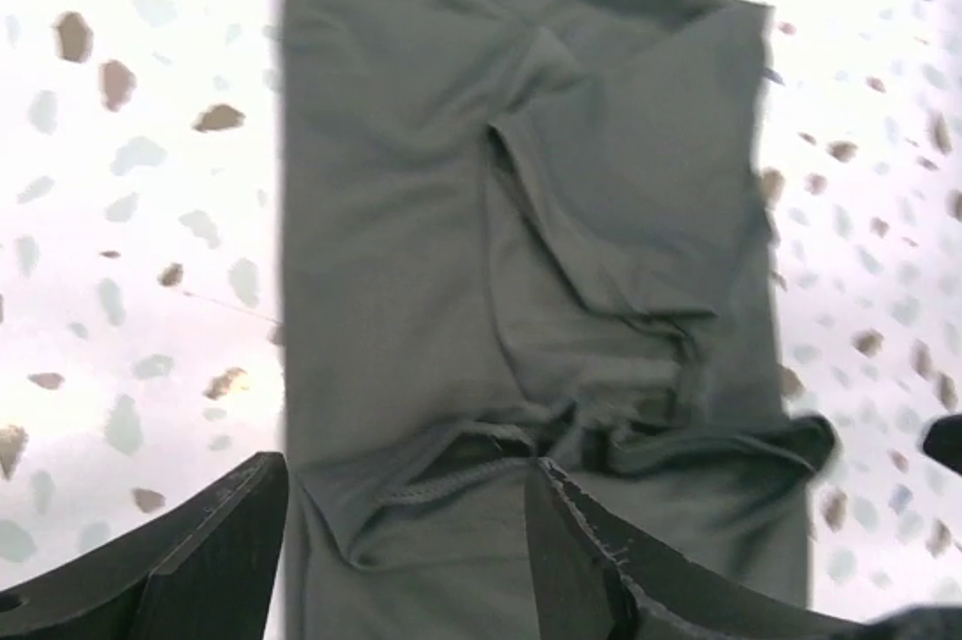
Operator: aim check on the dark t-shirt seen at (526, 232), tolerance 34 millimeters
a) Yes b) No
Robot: b) No
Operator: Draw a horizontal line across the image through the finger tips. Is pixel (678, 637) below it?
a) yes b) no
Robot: a) yes
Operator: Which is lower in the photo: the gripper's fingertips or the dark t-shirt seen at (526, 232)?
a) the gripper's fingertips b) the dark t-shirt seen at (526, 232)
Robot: a) the gripper's fingertips
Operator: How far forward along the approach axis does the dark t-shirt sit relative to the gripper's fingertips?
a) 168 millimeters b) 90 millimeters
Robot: a) 168 millimeters
